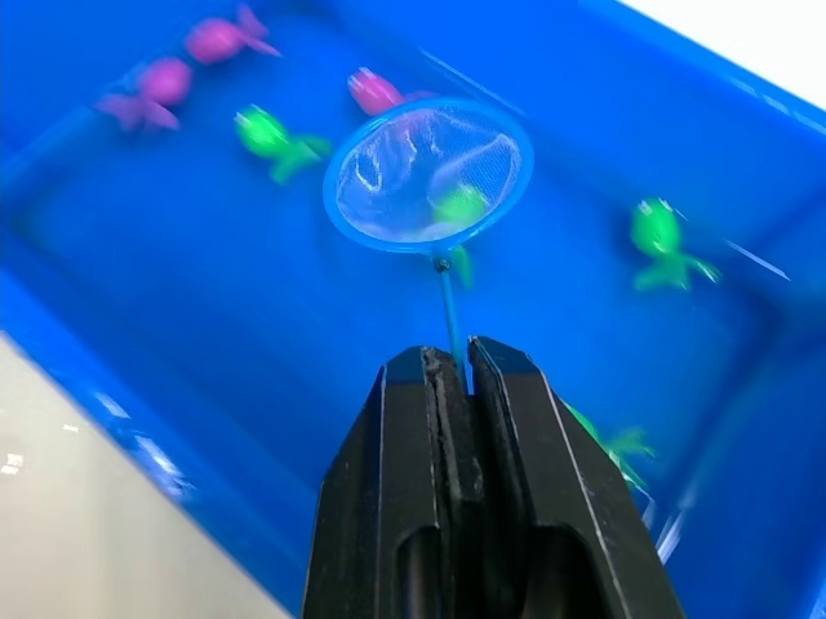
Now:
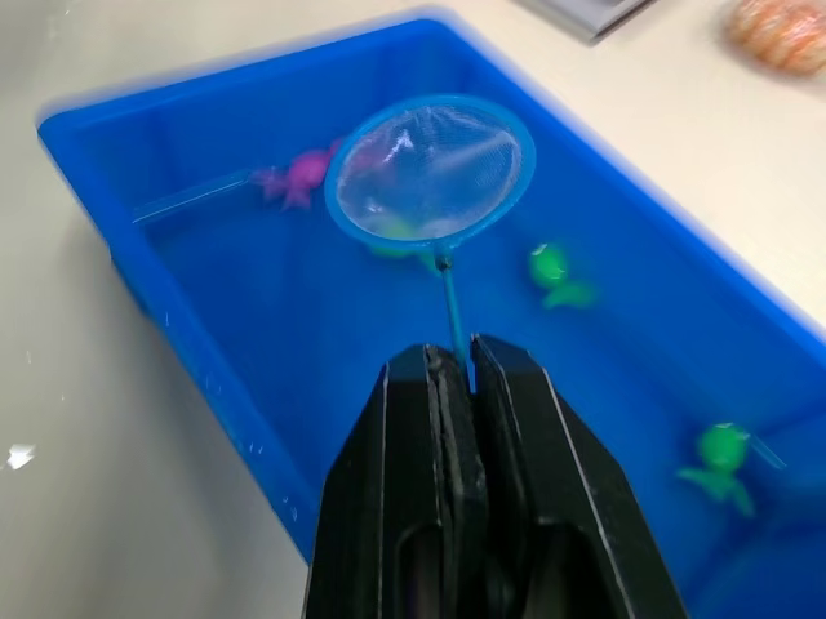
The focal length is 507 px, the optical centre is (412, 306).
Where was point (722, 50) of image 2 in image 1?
out of view
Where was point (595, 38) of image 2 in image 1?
out of view
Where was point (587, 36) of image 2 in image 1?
out of view
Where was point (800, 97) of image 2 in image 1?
out of view
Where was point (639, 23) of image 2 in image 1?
out of view
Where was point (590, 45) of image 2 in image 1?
out of view
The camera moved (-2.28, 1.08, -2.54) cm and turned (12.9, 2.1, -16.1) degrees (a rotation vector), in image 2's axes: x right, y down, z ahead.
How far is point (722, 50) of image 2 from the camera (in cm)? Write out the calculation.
Same point in image 1: out of view, so can't triangulate
Estimated depth: about 42.1 cm
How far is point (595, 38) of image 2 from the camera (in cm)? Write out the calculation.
Same point in image 1: out of view, so can't triangulate
Estimated depth: about 40.7 cm
